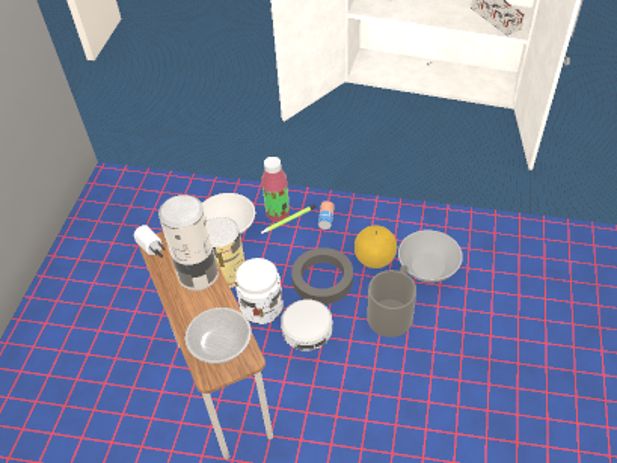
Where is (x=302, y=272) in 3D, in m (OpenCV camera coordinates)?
(-0.010, 0.073, 1.261)

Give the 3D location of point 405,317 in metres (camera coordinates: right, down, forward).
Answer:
(0.158, 0.141, 1.138)

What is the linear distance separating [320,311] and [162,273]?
30.9cm

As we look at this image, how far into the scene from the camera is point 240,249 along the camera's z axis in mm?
1208

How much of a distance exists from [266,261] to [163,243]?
212 millimetres

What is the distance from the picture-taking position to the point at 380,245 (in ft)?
4.01

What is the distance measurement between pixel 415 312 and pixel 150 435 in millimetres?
474

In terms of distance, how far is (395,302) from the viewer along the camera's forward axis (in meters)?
1.22

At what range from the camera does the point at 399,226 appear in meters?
1.33

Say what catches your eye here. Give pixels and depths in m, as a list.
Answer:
- can (189, 242): 0.867 m
- bowl (430, 255): 1.280 m
- jar (258, 290): 1.128 m

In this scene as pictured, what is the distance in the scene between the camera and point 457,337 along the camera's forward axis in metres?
1.17

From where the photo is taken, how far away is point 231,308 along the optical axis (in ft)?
3.03

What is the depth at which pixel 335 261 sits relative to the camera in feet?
4.16

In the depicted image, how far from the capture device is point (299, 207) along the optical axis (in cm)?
137.7

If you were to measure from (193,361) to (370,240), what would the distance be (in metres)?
0.45
